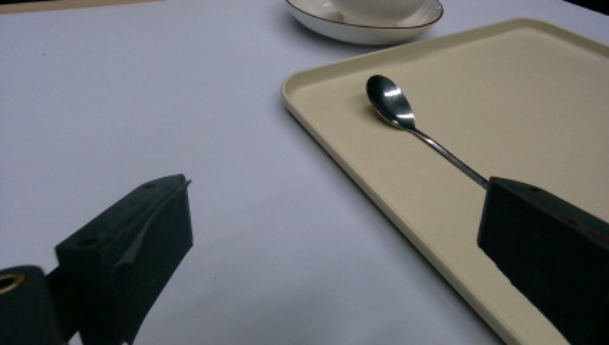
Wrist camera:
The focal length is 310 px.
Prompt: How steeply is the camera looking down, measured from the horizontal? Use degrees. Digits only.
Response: 47

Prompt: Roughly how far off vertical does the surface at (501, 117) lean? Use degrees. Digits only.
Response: 89

